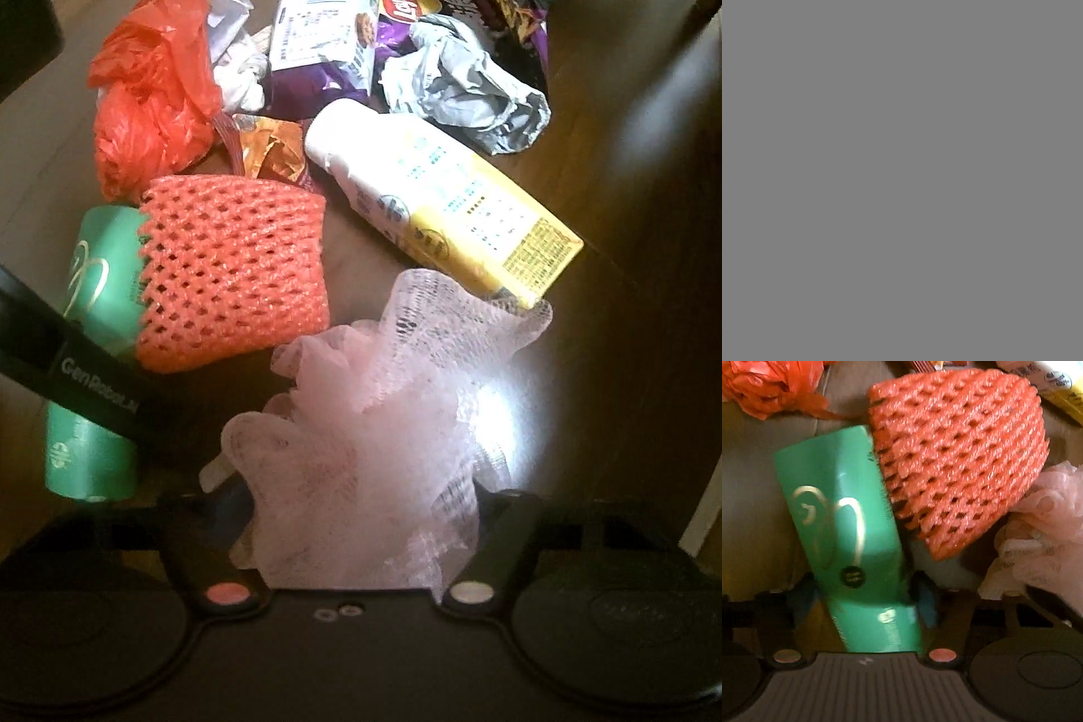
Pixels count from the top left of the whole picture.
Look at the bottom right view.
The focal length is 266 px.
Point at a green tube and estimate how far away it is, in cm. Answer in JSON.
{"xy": [840, 523], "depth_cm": 10.7}
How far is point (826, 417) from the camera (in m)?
0.131
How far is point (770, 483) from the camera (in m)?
0.138
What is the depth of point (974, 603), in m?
0.090
